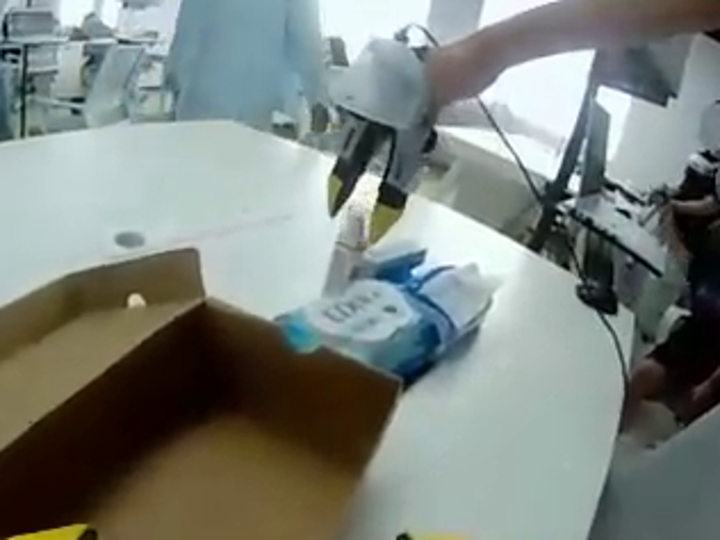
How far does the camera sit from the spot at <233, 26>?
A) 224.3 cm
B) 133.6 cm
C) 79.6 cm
B
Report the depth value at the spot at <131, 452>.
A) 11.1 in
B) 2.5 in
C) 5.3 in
A
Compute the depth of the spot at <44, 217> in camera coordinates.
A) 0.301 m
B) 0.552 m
B
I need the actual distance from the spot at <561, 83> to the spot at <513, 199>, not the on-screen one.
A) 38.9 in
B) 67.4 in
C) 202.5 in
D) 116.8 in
D
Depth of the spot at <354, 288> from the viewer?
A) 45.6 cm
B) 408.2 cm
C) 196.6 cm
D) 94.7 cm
A
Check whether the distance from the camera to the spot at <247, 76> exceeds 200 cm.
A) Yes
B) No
B
